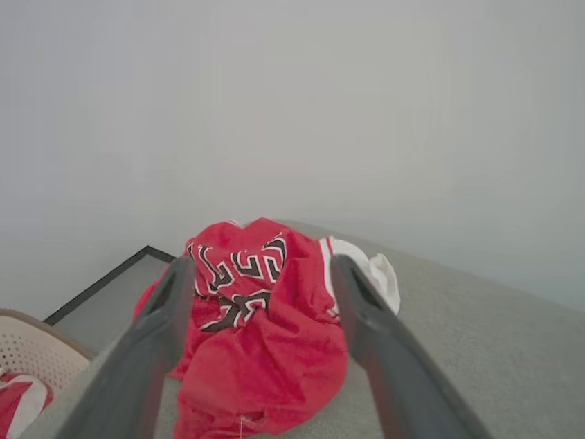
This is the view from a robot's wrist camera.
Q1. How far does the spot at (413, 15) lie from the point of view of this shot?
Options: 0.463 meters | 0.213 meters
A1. 0.463 meters

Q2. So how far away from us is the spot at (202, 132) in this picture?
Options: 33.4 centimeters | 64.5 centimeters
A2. 64.5 centimeters

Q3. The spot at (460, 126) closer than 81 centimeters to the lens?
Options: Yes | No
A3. Yes

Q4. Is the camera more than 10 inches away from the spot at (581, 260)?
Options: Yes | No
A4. Yes

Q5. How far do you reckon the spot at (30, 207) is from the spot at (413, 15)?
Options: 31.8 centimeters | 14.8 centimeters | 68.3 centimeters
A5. 68.3 centimeters

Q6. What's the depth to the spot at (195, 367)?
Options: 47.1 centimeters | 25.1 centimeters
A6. 25.1 centimeters

